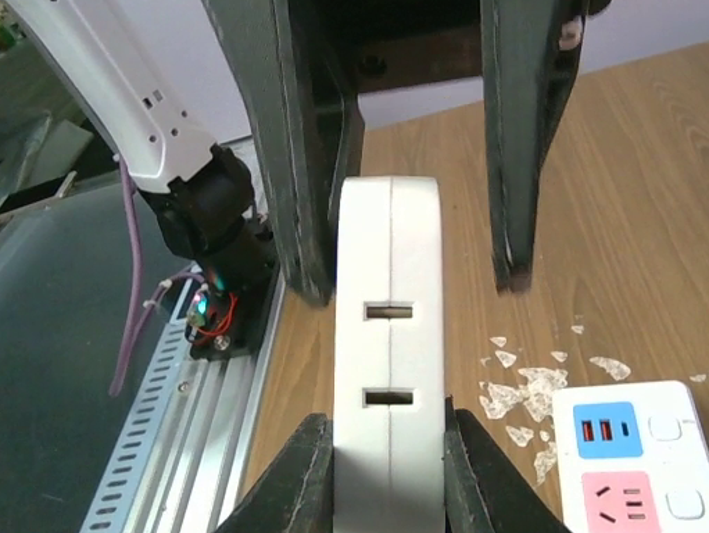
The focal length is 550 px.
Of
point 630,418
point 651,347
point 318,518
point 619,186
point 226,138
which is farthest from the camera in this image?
point 226,138

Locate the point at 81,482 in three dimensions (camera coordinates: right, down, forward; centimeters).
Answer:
(-22.4, 17.7, 45.9)

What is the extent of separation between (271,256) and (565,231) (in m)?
0.29

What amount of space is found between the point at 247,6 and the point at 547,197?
18.17 inches

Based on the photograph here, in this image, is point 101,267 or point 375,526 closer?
point 375,526

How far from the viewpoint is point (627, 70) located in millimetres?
614

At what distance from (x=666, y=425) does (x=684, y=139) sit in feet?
1.07

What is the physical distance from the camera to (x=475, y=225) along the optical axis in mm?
515

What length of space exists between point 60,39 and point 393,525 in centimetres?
40.2

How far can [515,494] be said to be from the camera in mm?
63

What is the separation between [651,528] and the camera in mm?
263

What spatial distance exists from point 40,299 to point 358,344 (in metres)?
0.73

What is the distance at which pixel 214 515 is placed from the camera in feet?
1.30

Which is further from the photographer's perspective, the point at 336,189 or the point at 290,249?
the point at 336,189

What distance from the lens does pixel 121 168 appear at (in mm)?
467

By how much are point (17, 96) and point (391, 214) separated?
4.29 metres

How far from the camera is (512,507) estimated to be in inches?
2.38

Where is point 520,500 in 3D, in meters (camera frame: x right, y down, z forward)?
(0.019, 0.027, 0.062)

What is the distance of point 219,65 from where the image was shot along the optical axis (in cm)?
74.6

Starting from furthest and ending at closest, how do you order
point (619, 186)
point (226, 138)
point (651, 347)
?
point (226, 138), point (619, 186), point (651, 347)

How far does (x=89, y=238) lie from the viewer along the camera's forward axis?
2.540ft

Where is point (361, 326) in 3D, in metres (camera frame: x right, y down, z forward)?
(0.001, 0.009, 0.083)

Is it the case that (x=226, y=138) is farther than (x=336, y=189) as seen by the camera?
Yes
